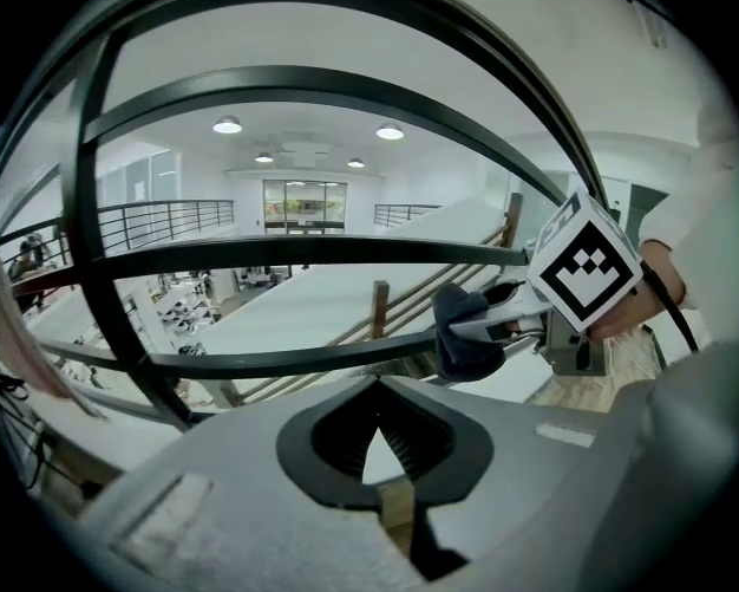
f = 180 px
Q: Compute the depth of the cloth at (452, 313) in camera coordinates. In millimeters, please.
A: I'd estimate 201 mm.
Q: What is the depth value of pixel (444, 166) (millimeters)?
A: Pixel (444, 166) sits about 3303 mm away.
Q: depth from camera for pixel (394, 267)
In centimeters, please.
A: The camera is 190.9 cm from pixel (394, 267).
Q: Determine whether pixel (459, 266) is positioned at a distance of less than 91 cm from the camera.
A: No.
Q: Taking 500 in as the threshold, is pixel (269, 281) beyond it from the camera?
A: No.
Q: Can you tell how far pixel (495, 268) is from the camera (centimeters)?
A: I'd estimate 232.3 cm.
